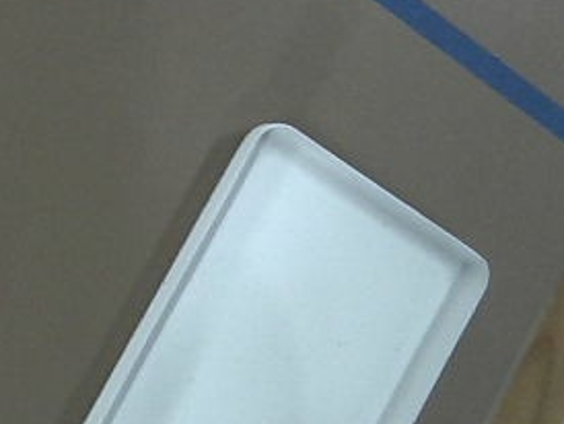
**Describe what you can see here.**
A pale rectangular tray with rounded corners lies on a grey-brown surface, with a blue strip at the upper right and a bit of wood-like material at the lower right.

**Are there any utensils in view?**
No, there are no utensils in view.

**How far would I have to move to get from the spot at (108, 206) to the tray at (278, 342) in a straight line?**
around 7.6 cm

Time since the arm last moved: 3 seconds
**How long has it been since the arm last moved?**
3 seconds

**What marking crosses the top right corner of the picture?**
A straight blue stripe

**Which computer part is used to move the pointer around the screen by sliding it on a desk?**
A mouse

